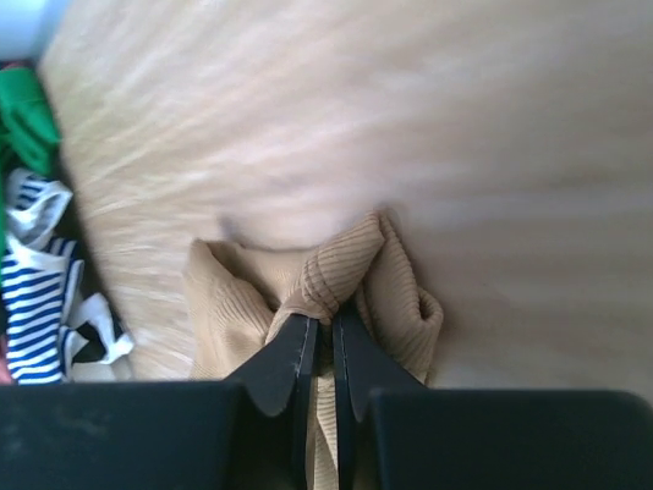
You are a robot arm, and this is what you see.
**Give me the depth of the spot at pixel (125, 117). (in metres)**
About 0.247 metres.

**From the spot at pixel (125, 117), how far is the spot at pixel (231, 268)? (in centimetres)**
About 11.4 centimetres.

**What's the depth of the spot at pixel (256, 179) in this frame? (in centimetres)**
About 17.0 centimetres.

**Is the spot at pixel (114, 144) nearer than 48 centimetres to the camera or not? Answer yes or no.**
Yes.

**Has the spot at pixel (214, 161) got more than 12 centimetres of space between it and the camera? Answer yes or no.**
Yes.

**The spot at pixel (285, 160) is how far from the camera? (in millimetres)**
About 152 millimetres.

